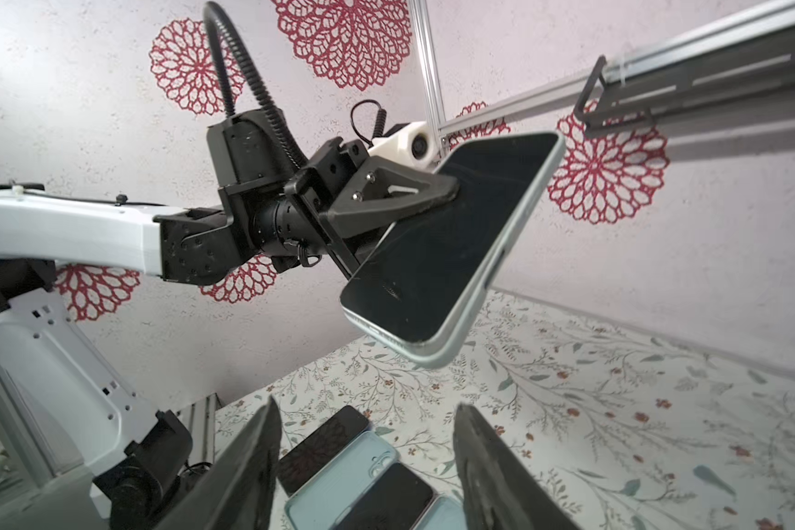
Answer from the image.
<question>Work out how far the gripper fingertips are from the phone near column 446, row 245.
[A] 3.6 inches
[B] 14.7 inches
[C] 7.3 inches</question>
<answer>A</answer>
